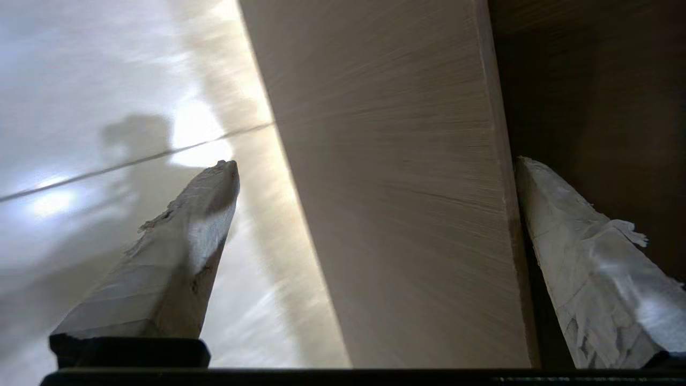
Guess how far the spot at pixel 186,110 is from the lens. 14.2 in
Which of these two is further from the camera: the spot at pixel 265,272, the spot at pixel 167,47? the spot at pixel 265,272
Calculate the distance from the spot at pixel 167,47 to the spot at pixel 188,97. 1.9 in
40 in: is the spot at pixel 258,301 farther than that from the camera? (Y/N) N
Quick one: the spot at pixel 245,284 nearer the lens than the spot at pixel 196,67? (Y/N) N
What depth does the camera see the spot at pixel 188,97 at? 14.0 in
